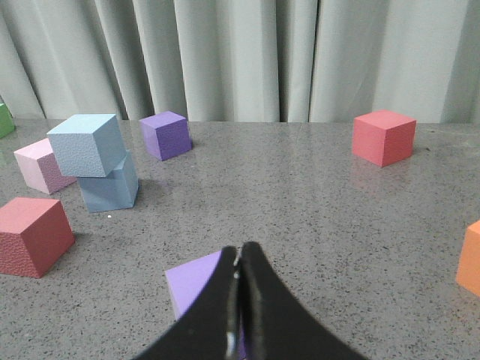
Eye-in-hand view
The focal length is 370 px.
<question>With x increasing toward the image's left edge, which of the smooth blue block at (87, 142) or the purple cube at (167, 139) has the smaller x?</question>
<answer>the purple cube</answer>
<question>To shift a zoomed-in viewing window from the smooth blue block at (87, 142) over to the purple cube at (167, 139), would the window move right or left?</question>
<answer>right</answer>
